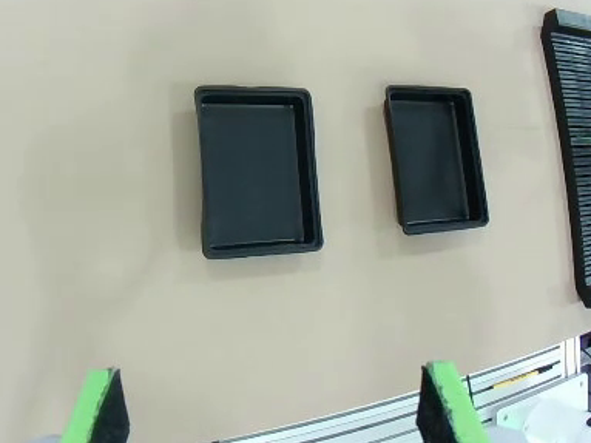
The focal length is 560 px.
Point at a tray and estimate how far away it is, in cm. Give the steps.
Position in the image: (256, 130)
Edge pixels: (203, 173), (316, 167)
Size in pixels = √((316 − 203)² + (173 − 167)²) = 113 px
True size ≈ 13.0 cm
Depth = focal length × true size ÷ size in pixels = 560 × 13.0 ÷ 113 = 64.4 cm
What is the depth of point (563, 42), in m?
0.805
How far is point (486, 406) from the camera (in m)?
0.878
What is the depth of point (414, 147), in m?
0.715
